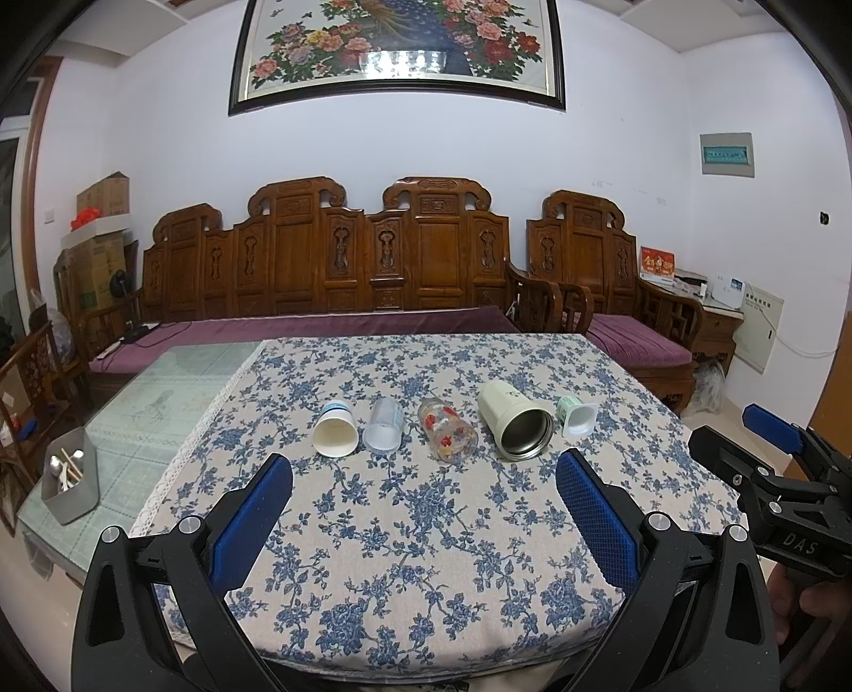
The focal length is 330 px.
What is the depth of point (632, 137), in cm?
132.1
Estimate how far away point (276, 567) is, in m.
0.295
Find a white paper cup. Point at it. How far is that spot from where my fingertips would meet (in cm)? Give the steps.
Where the fingertips would meet: at (424, 447), depth ≈ 13.1 cm
White paper cup: at (335, 433), depth ≈ 47.1 cm
Forward = object depth - fingertip depth = 47.1 - 13.1 = 34.0 cm
Right of the fingertips ≈ -13.4 cm
Down from the fingertips ≈ 7.3 cm
Total distance = √(forward² + right² + down²) = √(34.0² + (-13.4)² + 7.3²) = 37.3 cm
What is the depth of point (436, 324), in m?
1.341
